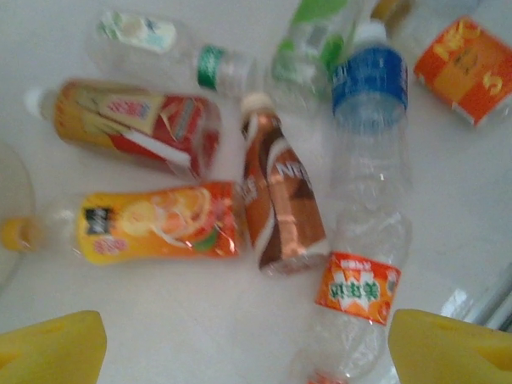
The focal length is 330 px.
To correct an aim that landed on the bottle at column 286, row 232 when the orange-red label at column 465, row 67 was the target, which way in the image should it move, left or right? right
For the orange-red label at column 465, row 67 to be deleted by the crop, which half of the frame should be trimmed off, left or right? right
Compared with the orange-red label at column 465, row 67, does the bottle at column 286, row 232 have more room between it and the photo's top edge? yes
